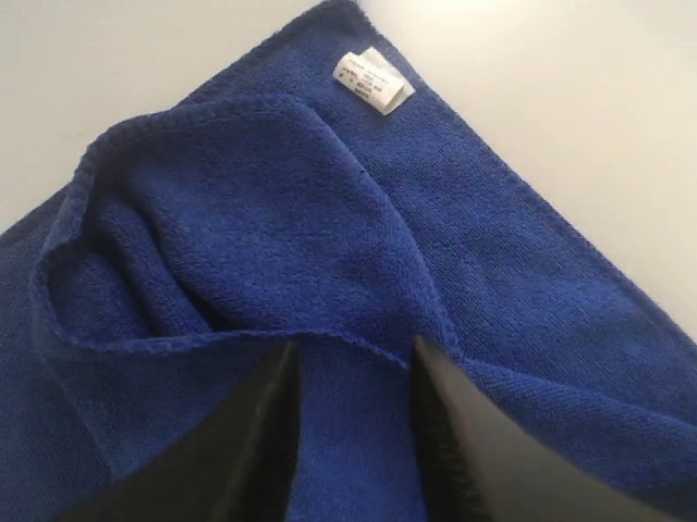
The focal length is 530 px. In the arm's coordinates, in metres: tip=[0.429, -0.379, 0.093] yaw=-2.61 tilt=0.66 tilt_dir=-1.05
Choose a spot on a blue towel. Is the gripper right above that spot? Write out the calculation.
Blue towel: pixel (259, 212)
Where the gripper would land: (349, 385)
Gap right in the image ≈ -0.031 m
Gap up in the image ≈ 0.056 m
Image right, in the arm's axes = (cos(yaw), sin(yaw)) = (cos(-2.61), sin(-2.61)) = (-0.862, -0.507)
Image up, in the arm's axes = (-sin(yaw), cos(yaw)) = (0.507, -0.862)
Move = gap right × image right + gap up × image up = -0.031 × (-0.862, -0.507) + 0.056 × (0.507, -0.862) = (0.055, -0.033) m
New position = tip + move = (0.429, -0.379) + (0.055, -0.033) = (0.484, -0.412) m
Distance to move = √(0.055² + (-0.033)²) = 0.064 m
Lined up (within 0.02 m)? 0.064 ≥ 0.02, so no
